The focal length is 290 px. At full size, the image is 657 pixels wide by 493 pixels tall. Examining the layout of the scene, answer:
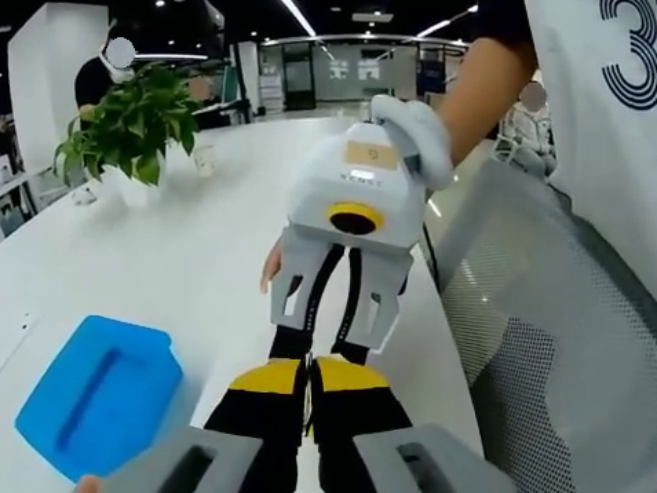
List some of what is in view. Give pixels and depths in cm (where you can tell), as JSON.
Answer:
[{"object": "potted plant", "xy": [135, 126], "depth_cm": 44.1}, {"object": "numbered shirt", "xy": [603, 105]}]

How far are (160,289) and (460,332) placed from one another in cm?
39.0

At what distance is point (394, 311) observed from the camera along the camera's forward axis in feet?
0.568

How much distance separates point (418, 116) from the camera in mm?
137

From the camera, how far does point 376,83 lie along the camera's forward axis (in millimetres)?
5045

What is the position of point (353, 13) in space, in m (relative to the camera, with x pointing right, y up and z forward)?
(0.553, 4.171, 3.976)

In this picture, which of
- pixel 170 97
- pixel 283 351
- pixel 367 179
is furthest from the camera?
pixel 170 97

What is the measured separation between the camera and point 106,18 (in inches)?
69.32

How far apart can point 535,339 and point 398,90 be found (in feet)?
19.552

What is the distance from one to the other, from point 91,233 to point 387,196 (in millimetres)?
673

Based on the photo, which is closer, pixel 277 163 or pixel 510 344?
pixel 510 344

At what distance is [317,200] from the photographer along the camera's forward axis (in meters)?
0.138

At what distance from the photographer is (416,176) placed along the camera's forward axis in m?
0.144

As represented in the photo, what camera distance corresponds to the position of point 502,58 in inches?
8.50

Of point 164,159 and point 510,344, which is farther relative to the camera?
point 164,159

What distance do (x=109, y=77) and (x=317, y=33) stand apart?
506.3 cm

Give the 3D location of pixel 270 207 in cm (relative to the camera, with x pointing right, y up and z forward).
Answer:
(-11.4, 7.7, 56.0)

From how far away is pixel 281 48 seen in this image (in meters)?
4.648
